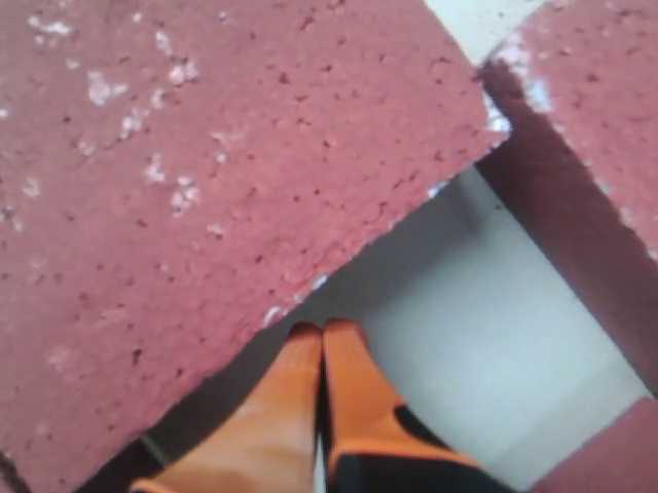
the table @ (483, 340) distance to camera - 0.149 m
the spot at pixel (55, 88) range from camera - 0.098 m
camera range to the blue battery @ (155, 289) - Not in view
